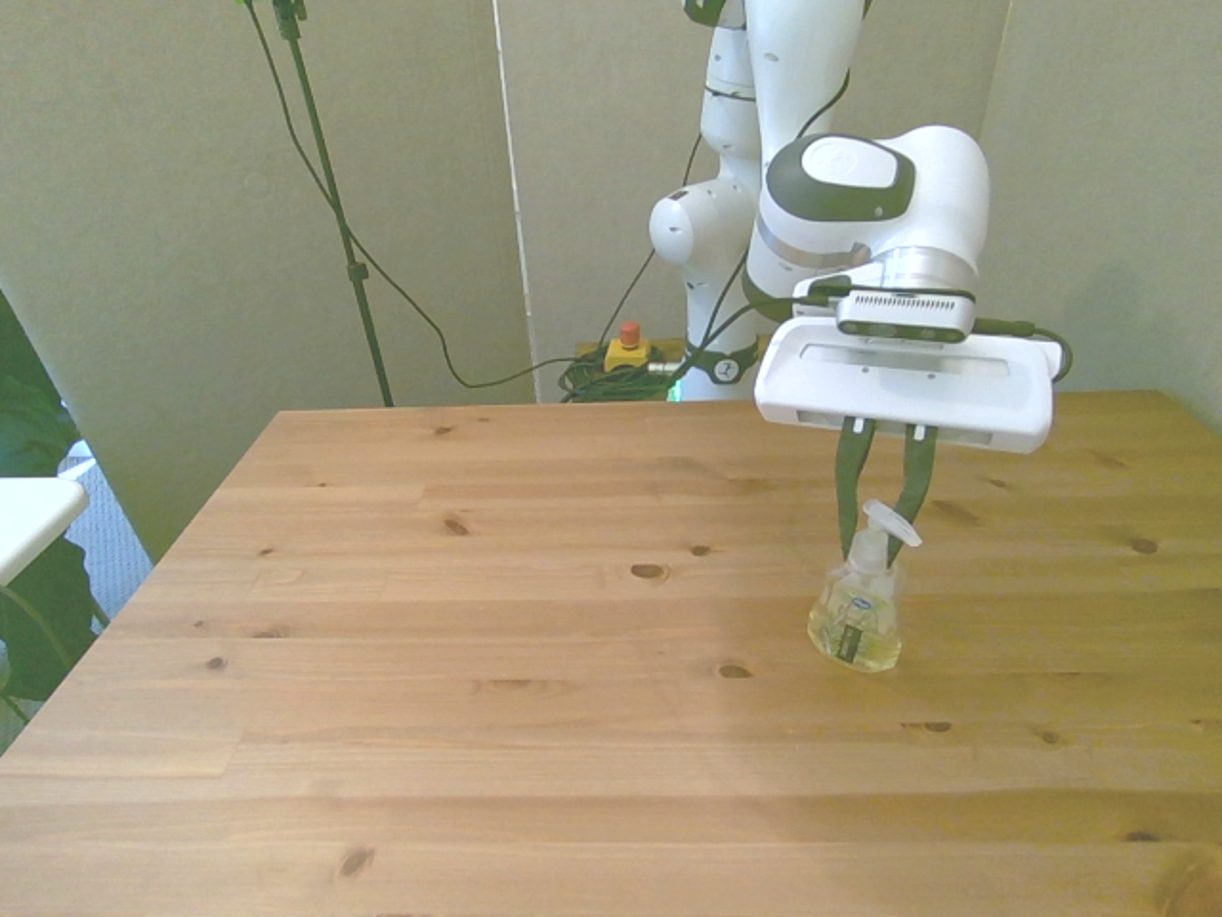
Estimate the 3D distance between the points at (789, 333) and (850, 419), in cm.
8.2
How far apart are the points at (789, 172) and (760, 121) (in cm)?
17.9
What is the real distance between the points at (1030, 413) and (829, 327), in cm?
14.7
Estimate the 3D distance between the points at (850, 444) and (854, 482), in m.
0.029
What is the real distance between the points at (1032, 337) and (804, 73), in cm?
33.2
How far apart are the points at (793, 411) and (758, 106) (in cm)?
32.4
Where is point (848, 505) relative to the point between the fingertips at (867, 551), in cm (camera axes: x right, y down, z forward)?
-1.1, -3.1, 0.6
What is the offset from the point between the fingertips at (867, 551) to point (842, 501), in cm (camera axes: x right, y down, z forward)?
-1.4, -3.3, 0.8
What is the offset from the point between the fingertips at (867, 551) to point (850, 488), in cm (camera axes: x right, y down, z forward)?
-0.8, -4.2, 1.0
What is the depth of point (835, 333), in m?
0.559
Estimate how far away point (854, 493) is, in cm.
51.5
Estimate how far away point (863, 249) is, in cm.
57.3
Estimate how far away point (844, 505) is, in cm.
51.4
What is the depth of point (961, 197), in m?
0.553
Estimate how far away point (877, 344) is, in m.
0.548
